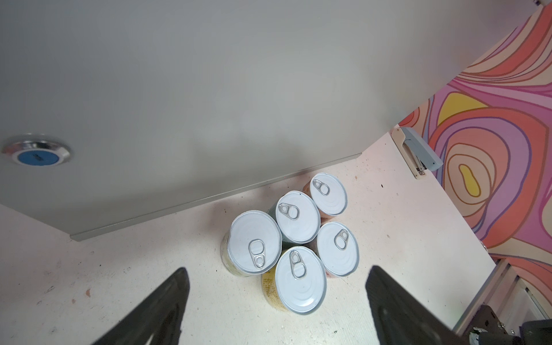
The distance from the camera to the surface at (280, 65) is 0.139 m.
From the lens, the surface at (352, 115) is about 0.267 m away.
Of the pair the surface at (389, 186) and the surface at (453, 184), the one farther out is the surface at (453, 184).
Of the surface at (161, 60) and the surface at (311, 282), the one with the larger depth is the surface at (311, 282).
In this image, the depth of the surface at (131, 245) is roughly 0.252 m.
